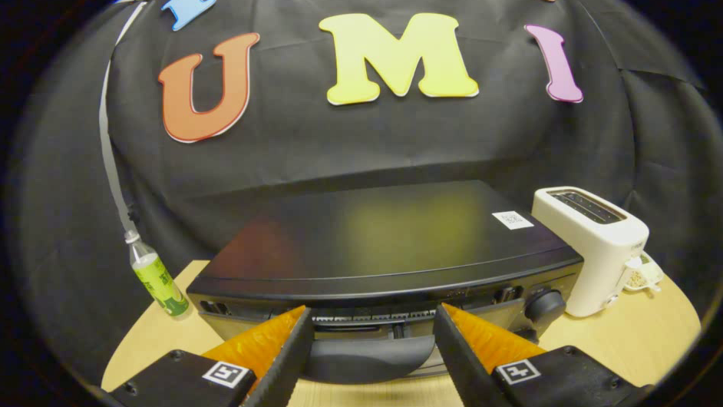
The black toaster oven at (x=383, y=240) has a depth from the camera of 203 millimetres.
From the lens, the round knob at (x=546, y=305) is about 137 millimetres away.
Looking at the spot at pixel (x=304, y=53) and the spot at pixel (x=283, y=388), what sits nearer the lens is the spot at pixel (x=283, y=388).
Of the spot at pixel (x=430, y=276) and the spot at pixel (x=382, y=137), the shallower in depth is the spot at pixel (x=430, y=276).
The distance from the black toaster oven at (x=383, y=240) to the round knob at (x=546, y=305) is 148 millimetres.
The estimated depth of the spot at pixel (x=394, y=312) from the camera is 142 millimetres.
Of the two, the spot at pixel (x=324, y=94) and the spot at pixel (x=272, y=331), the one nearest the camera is the spot at pixel (x=272, y=331).
